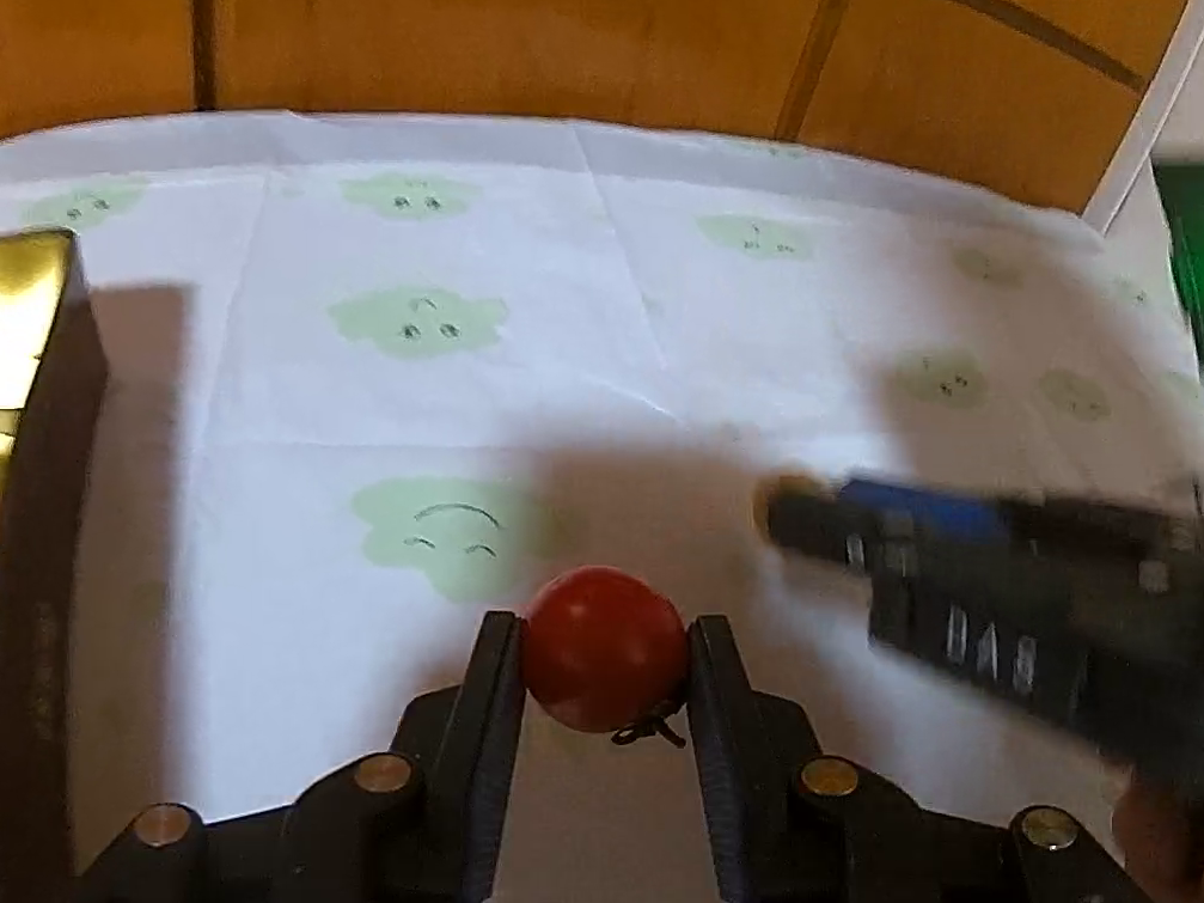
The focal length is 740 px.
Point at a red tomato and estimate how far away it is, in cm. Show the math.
Pixel: (604, 651)
Edges: (604, 567), (604, 732)
Apparent span = 732 - 567 = 165 px
Real span: about 2.7 cm
Distance = focal length * real span / apparent span = 740 * 2.7 / 165 = 12.1 cm
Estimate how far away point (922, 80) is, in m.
0.470
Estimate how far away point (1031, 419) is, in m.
0.331
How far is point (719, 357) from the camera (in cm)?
30.1
